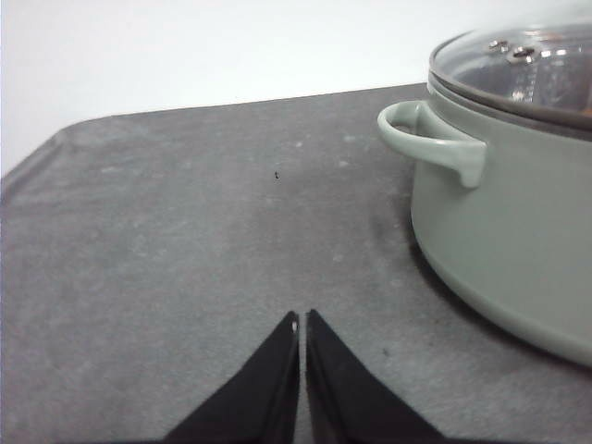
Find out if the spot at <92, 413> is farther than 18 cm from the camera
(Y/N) Y.
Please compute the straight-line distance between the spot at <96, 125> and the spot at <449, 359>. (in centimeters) About 66.7 cm.
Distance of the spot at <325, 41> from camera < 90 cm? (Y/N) Y.
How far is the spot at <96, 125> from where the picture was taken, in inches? About 27.5 in.
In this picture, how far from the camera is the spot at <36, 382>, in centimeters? About 26.2 cm.
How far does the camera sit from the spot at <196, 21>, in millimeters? About 651 mm.
